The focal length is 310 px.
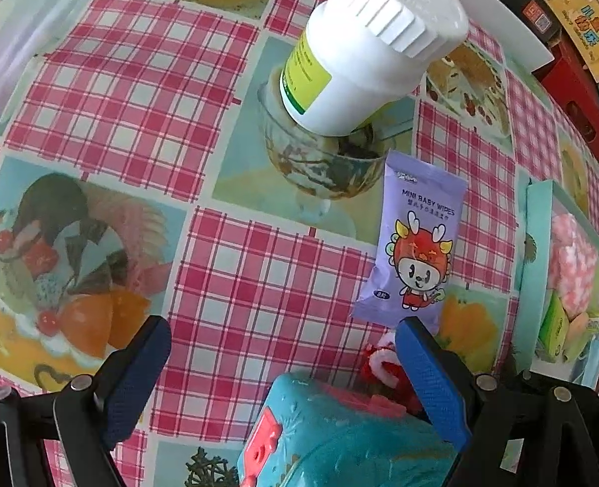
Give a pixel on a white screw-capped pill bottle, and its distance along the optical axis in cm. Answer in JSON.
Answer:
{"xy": [362, 44], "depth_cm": 9.4}

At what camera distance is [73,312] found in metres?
0.114

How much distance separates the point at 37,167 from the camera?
0.110 metres

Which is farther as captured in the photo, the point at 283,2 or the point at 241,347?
the point at 283,2

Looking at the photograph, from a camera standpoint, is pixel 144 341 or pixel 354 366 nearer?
pixel 144 341

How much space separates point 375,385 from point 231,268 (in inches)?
4.31

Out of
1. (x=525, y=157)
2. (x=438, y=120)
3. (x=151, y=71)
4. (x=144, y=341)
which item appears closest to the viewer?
(x=144, y=341)

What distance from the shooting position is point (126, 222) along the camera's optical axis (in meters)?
0.130

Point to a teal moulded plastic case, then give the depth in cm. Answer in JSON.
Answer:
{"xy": [347, 457], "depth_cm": 7.3}

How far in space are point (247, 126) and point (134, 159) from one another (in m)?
0.062

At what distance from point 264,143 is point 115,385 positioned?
13.4 cm

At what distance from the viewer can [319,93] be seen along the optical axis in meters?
0.128

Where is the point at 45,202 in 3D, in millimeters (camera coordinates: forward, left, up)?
(112, 126, 20)

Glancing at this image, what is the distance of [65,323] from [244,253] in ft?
0.325

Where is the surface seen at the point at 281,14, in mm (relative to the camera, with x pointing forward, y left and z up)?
(166, 10, 156)

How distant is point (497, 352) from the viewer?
7.89 inches

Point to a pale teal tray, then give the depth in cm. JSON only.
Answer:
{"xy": [531, 243], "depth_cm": 21.2}

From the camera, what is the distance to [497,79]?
0.235 metres

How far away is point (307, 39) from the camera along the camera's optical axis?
11.0 cm

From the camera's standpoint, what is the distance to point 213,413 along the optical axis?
0.138 meters
